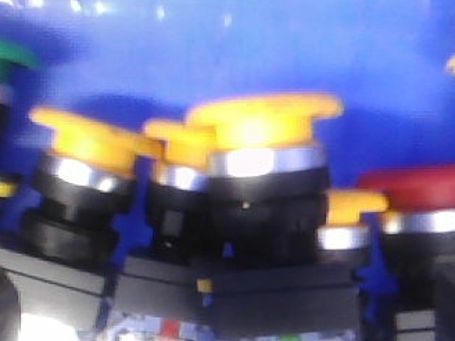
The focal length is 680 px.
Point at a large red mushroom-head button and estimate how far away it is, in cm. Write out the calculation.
Pixel: (421, 187)
Edge pixels: (427, 165), (430, 209)
Apparent size = sqrt((430 - 427)^2 + (209 - 165)^2) = 44 px
Actual size ≈ 1.2 cm
Distance from the camera = focal length * actual size / apparent size = 680 * 1.2 / 44 = 18.5 cm
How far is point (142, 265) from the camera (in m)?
0.18
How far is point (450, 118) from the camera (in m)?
0.21
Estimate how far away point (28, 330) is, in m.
0.18
